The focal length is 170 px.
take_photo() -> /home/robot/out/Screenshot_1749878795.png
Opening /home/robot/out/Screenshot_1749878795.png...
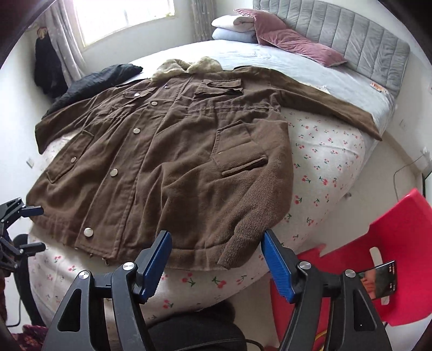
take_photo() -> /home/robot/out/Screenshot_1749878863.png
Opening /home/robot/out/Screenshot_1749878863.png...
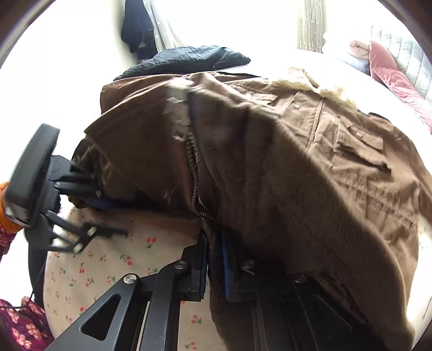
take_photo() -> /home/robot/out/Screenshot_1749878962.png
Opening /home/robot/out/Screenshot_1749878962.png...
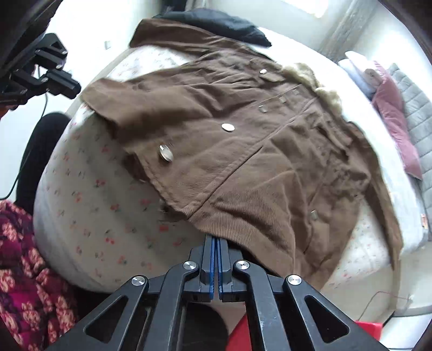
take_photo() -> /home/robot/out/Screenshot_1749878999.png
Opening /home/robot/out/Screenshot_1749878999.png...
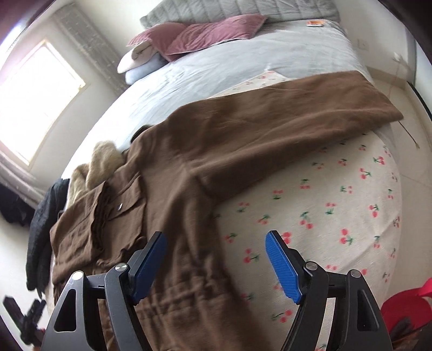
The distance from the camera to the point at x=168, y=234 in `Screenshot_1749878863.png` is 163 mm.
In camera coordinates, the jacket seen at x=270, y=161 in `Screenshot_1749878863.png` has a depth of 82 mm.
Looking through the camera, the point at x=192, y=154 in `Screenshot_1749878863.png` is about 105 mm away.
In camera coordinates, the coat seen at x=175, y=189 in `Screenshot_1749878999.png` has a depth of 168 mm.
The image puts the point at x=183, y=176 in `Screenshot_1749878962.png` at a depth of 148 mm.
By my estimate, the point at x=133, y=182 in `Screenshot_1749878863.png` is 142 mm from the camera.
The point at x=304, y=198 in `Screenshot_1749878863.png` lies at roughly 74 mm from the camera.
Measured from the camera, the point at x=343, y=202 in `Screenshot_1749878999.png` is 126 mm away.
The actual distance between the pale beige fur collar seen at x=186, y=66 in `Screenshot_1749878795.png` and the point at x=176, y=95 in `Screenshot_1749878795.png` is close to 252 mm.
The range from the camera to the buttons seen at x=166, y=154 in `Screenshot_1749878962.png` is 158 mm.
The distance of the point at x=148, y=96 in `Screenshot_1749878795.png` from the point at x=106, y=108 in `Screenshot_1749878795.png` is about 146 mm.
